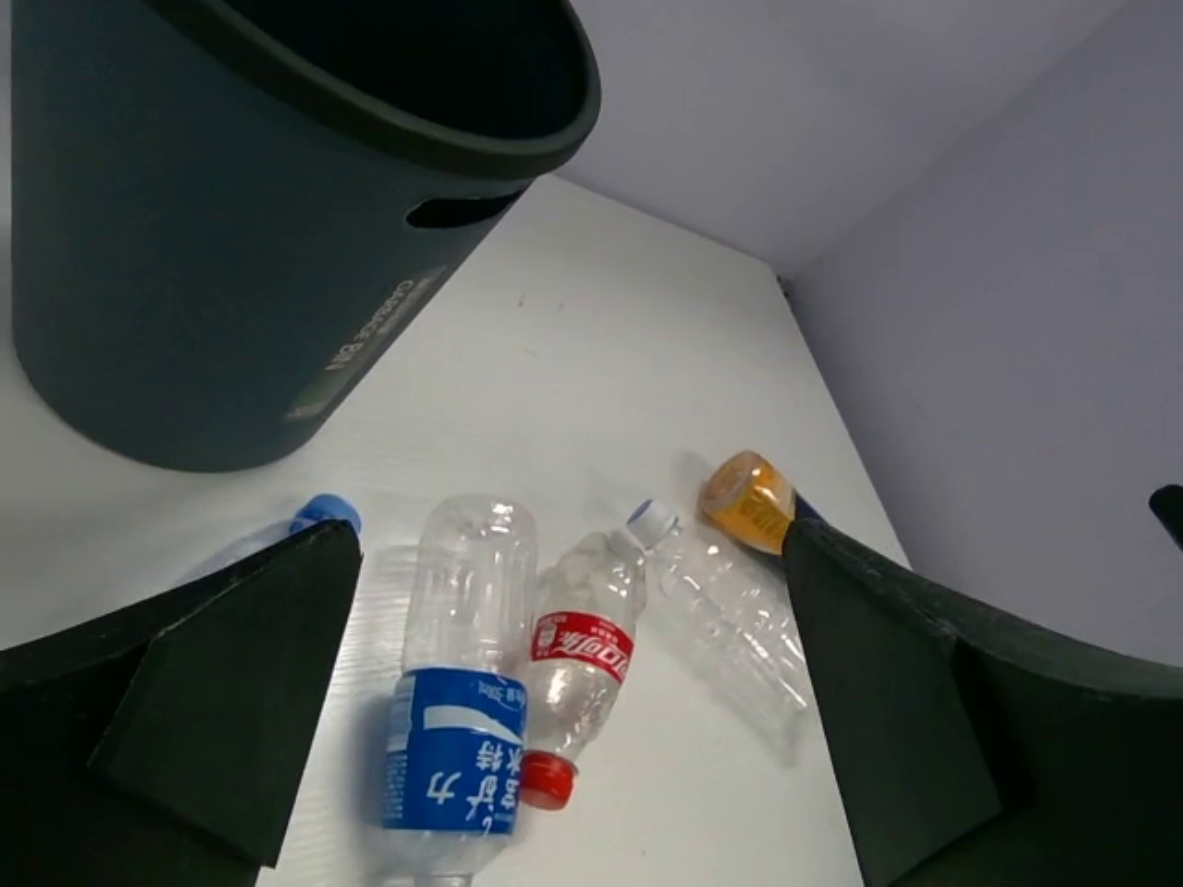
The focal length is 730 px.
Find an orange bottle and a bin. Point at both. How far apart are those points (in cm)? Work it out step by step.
Orange bottle: pixel (749, 499), depth ≈ 56.8 cm
Bin: pixel (252, 180), depth ≈ 21.6 cm
Difference across the image ≈ 25.3 cm
Depth difference = 56.8 - 21.6 = 35.2 cm
Total distance = √(difference across the image² + depth difference²) = √(25.3² + 35.2²) = 43.3 cm
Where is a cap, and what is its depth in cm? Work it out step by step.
Position in the image: (548, 777)
Edge pixels: (541, 807), (552, 755)
Size in pixels = √((552 - 541)² + (807 - 755)²) = 53 px
Actual size ≈ 2.6 cm
Depth = focal length × actual size / size in pixels = 730 × 2.6 / 53 = 35.8 cm
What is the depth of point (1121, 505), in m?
0.695
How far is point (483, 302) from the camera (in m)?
0.571
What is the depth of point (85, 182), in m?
0.234
